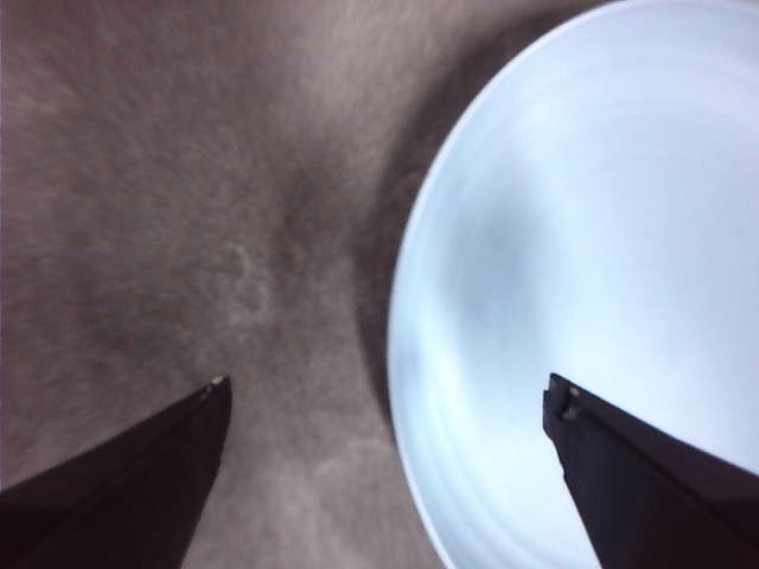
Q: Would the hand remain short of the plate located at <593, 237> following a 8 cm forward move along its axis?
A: no
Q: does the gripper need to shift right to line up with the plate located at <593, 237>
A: yes
